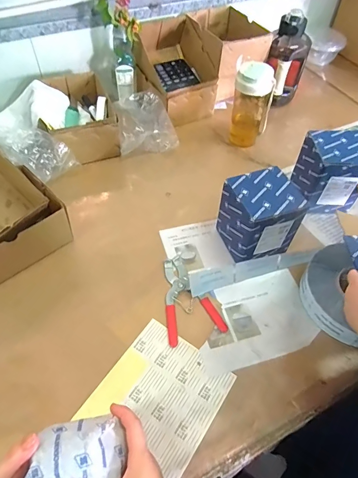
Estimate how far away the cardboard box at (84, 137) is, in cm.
80.4
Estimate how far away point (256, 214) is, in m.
0.567
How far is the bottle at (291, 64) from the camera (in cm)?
90.1
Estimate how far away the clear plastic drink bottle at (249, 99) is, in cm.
80.5
